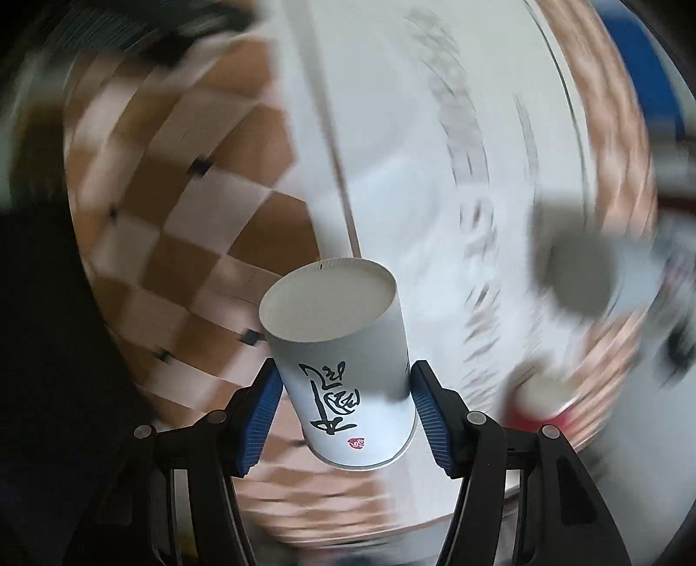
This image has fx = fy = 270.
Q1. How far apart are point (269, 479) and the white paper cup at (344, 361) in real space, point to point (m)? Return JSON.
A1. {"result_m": 0.271}

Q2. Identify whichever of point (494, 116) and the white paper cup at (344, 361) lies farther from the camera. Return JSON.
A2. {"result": "point (494, 116)"}

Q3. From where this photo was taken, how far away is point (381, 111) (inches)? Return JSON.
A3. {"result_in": 5.6}

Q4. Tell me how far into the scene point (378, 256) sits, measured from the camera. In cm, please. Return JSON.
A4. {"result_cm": 17.6}

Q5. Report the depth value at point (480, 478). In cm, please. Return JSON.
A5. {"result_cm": 4.8}

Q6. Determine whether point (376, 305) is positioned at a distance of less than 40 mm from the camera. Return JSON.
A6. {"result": false}

